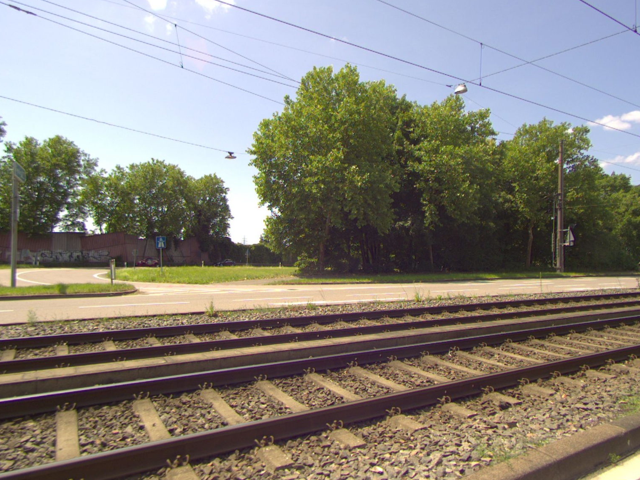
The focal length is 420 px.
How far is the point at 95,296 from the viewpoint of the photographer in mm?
13043

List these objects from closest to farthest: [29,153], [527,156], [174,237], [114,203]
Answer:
[527,156] → [29,153] → [114,203] → [174,237]

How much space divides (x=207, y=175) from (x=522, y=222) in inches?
2034

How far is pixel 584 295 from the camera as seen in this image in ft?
49.2

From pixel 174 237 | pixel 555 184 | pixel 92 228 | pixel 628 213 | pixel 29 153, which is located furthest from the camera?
pixel 174 237

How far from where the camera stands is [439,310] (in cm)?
1086

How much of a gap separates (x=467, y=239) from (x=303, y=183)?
2082 cm

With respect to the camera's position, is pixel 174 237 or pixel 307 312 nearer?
pixel 307 312

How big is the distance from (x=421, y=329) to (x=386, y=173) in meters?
21.2

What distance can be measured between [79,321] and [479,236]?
1598 inches

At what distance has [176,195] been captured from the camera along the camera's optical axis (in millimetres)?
69994

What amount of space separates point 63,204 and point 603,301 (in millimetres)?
61876

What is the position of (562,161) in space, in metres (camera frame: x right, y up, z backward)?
(23.20, 7.19, -41.77)

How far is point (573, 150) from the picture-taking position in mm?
43787

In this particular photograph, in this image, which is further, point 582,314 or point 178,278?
point 178,278

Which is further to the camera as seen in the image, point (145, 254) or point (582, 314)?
point (145, 254)

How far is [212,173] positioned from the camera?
252 feet

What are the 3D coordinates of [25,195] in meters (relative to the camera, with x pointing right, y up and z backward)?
(-41.34, 6.00, -55.71)

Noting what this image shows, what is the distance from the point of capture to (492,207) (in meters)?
39.9

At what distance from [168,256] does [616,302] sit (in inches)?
2608

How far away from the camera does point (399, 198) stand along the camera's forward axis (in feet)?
140

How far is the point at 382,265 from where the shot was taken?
37.4m

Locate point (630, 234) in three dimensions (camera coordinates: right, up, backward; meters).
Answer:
(38.40, 0.64, -54.44)
